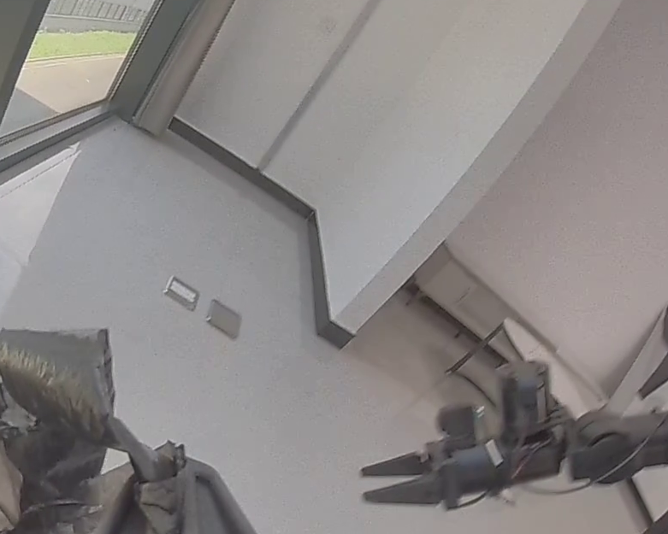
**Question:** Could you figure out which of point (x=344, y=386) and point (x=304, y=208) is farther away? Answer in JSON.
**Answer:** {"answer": "point (x=304, y=208)"}

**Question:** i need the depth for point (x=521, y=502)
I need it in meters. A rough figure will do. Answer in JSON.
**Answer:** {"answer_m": 2.0}

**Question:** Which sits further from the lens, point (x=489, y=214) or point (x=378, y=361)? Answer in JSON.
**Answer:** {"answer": "point (x=489, y=214)"}

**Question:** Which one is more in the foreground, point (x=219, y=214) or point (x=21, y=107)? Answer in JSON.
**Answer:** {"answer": "point (x=21, y=107)"}

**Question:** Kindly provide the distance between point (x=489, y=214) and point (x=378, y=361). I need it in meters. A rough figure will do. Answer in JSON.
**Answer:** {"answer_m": 1.2}

